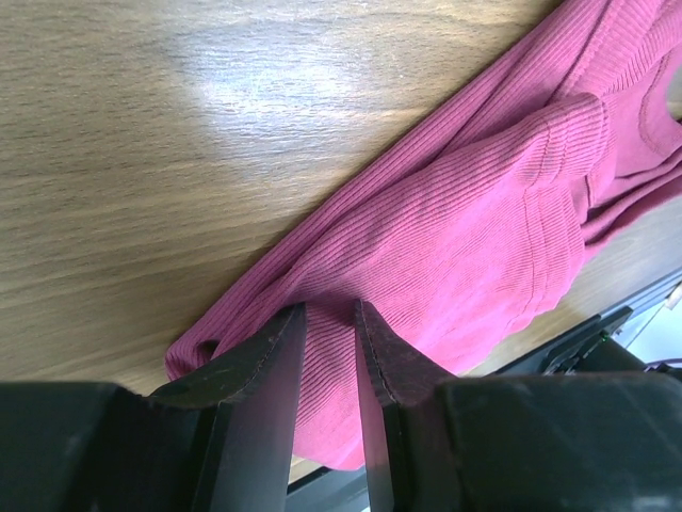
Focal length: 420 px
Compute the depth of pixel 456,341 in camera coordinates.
22.4 centimetres

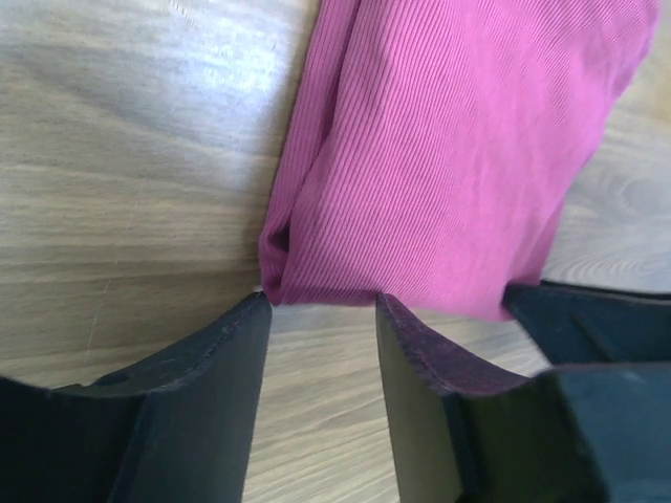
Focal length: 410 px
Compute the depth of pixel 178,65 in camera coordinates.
11.2 centimetres

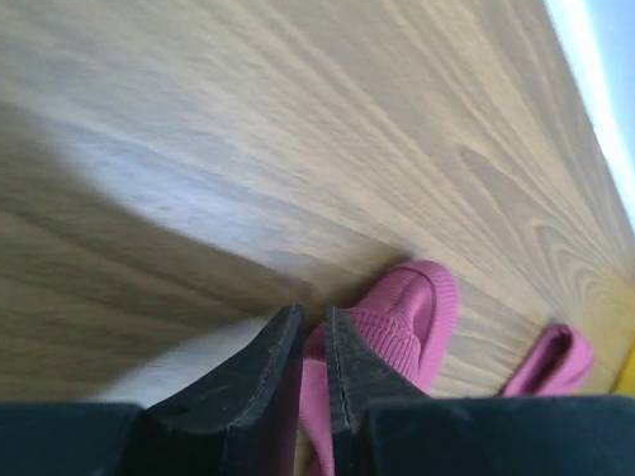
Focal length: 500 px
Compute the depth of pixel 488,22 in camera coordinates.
17.9 centimetres

